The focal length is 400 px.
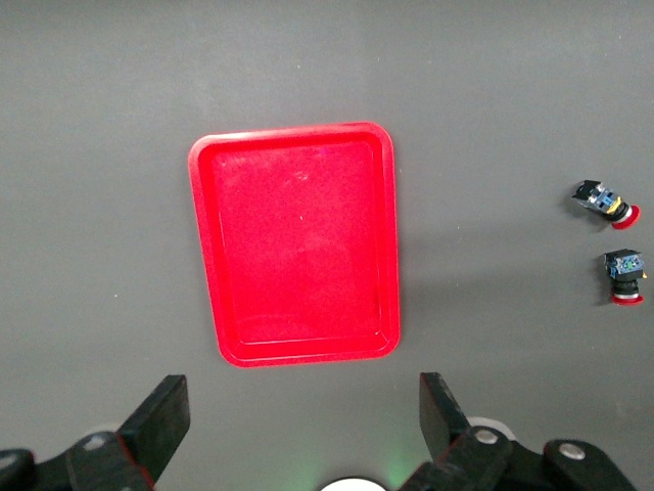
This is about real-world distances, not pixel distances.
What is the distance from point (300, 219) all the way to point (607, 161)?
0.429 metres

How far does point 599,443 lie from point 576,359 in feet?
0.551

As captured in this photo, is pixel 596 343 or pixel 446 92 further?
pixel 596 343

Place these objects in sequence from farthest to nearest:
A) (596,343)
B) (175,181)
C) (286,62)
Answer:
(596,343) > (175,181) > (286,62)

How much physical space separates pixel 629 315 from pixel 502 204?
0.276 metres

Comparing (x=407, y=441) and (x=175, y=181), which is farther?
(x=407, y=441)

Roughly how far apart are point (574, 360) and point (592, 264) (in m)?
0.157

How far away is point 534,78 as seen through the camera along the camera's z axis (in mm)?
510

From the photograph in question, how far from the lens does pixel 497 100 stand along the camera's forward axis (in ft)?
1.695

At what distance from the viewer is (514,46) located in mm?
500

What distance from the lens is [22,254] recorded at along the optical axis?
0.562 m

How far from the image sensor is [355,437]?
64.9 cm

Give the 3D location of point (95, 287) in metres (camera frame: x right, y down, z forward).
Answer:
(-0.344, 0.056, 0.577)

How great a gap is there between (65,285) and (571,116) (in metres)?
0.747

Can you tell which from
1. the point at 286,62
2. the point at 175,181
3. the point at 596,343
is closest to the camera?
the point at 286,62

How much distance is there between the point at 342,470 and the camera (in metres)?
0.665

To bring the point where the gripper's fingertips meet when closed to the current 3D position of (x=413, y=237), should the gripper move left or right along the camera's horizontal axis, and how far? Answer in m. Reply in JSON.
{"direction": "right", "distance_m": 0.128}

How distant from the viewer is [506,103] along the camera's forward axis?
1.699 feet

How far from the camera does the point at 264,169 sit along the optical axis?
536 mm

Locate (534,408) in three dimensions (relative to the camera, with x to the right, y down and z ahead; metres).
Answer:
(0.333, 0.258, 0.638)

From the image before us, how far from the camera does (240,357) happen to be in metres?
0.585

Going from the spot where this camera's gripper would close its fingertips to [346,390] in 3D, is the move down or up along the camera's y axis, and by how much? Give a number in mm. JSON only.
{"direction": "down", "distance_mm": 160}

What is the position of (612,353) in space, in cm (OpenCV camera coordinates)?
(44.2, 16.2, 61.4)

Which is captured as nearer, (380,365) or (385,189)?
(385,189)

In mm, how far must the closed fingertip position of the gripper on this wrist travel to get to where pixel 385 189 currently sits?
395

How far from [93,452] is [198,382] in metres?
0.559

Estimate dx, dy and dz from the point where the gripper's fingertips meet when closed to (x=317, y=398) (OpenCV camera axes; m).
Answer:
(-0.010, 0.174, 0.464)
